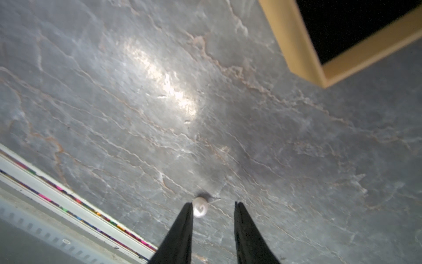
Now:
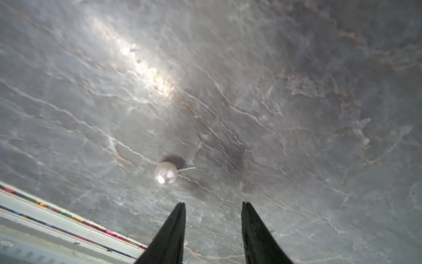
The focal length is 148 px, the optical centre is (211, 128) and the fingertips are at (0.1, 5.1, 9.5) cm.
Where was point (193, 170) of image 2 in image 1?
[219, 201]
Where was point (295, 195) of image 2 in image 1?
[304, 228]
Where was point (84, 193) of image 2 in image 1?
[133, 209]
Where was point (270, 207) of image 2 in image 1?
[282, 237]
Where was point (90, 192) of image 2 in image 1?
[138, 209]
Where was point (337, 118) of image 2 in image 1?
[336, 172]
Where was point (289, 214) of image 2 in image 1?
[300, 245]
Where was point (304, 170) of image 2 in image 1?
[311, 209]
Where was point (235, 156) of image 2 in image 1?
[253, 193]
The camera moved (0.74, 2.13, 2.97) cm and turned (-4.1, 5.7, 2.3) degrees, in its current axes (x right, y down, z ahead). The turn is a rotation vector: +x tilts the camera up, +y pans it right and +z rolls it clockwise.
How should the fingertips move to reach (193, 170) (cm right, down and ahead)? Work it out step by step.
In image 1: (219, 201)
Lens distortion: small, but non-square pixels can throw off triangulation
Depth by eye ≈ 9.6 cm
Right of the camera ≈ -1.2 cm
Down from the camera ≈ 2.5 cm
Offset = (right, down, depth) − fingertips = (-1.2, 2.5, 9.6) − (0.1, 5.1, 9.5) = (-1.3, -2.6, 0.1) cm
Between the fingers? no
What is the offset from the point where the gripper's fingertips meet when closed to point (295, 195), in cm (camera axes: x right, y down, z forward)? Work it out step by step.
In image 1: (304, 228)
Lens distortion: small
With the camera's turn undone = (304, 228) rotated by (4.1, -5.7, -2.3) degrees = (285, 205)
Disparity in x = 285 − 295 = -10 px
Pixels from centre = 285 − 211 = 74 px
Depth = (focal length × move right − pixels from centre × move ahead) / disparity = (148 × 0.74 − 74 × 2.97) / (-10) = (109.52 − 219.78) / (-10) = -110.26 / (-10) = 11.0 cm
Right of the camera ≈ 6.2 cm
Down from the camera ≈ 4.6 cm
Offset = (right, down, depth) − fingertips = (6.2, 4.6, 11.0) − (0.1, 5.1, 9.5) = (6.1, -0.5, 1.5) cm
Between the fingers? no
